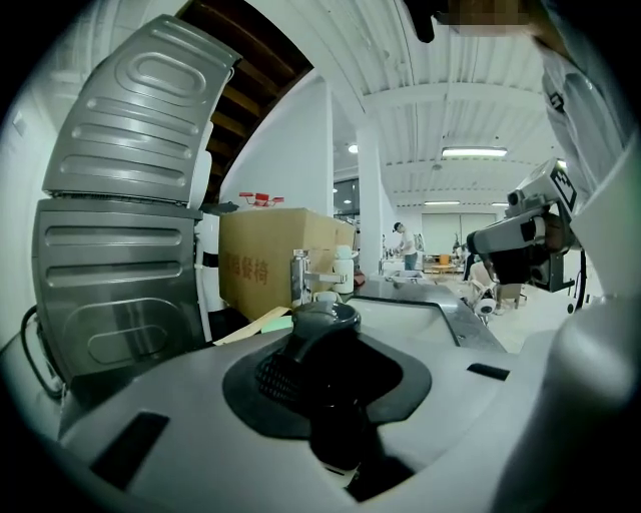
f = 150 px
[INFO] the surface at 429,171 depth (from camera): 281 cm
[INFO] range to the surface at 270,161: 134 cm
[INFO] the surface at 235,212 observed depth: 61 cm
[INFO] the surface at 429,174 depth value: 310 cm
[INFO] proximity winner the surface at 438,177 vs the surface at 296,222: the surface at 296,222
[INFO] the surface at 235,212 distance from the surface at 270,161: 104 cm
